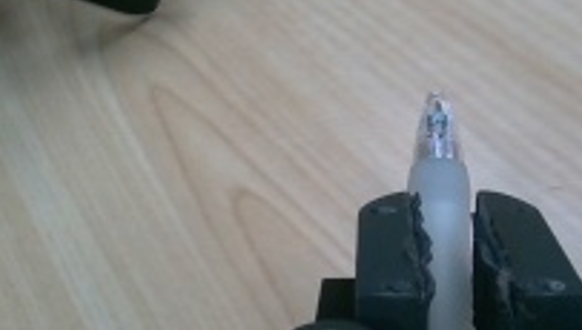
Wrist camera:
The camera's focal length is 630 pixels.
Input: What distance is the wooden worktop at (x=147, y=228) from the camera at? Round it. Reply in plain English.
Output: The camera sees the wooden worktop at (x=147, y=228) at a depth of 16 centimeters.
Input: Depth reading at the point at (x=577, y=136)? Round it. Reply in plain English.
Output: From where the picture was taken, the point at (x=577, y=136) is about 14 centimeters away.
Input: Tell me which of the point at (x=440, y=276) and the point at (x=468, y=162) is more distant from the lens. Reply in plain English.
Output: Checking the point at (x=440, y=276) against the point at (x=468, y=162), the farther from the camera turns out to be the point at (x=468, y=162).
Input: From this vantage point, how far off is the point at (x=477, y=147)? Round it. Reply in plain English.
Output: The camera is separated from the point at (x=477, y=147) by 15 centimeters.
